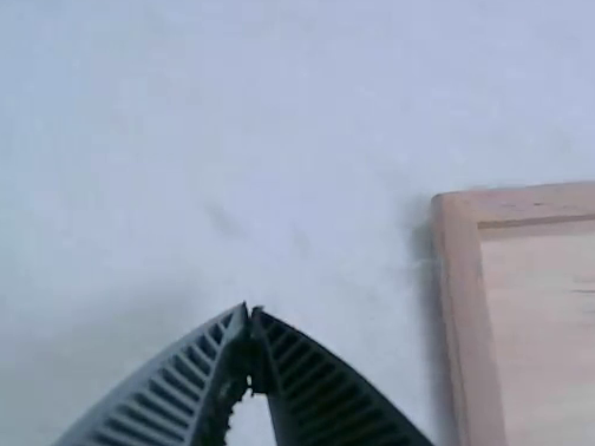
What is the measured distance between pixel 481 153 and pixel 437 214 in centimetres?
2.7

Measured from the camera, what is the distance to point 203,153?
0.17 m

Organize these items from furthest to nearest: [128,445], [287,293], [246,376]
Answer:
[287,293]
[246,376]
[128,445]

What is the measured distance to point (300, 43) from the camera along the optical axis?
0.18 meters

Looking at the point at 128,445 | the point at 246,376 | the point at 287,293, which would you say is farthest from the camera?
the point at 287,293

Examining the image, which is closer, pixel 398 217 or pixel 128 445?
pixel 128 445

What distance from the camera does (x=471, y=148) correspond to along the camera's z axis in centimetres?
16.8

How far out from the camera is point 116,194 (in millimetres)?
163

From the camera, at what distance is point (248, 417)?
0.488ft

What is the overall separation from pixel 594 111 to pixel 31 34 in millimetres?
183

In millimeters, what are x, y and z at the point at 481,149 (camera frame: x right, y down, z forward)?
(57, -23, 168)

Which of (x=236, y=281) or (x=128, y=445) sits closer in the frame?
(x=128, y=445)

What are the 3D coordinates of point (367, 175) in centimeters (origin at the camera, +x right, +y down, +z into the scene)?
(2.2, -1.5, 16.6)

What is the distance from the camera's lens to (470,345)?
6.00 inches

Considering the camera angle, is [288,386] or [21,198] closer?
[288,386]

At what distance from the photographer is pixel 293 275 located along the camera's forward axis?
6.24 inches

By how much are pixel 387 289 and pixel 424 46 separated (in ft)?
0.26

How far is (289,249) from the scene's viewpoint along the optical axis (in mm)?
160

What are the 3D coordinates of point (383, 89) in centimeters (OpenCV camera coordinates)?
(2.7, -4.3, 17.3)

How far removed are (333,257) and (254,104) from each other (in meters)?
0.06

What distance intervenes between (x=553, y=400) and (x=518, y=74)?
0.327 ft

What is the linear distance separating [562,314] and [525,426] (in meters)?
0.03

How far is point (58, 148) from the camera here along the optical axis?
0.17 metres
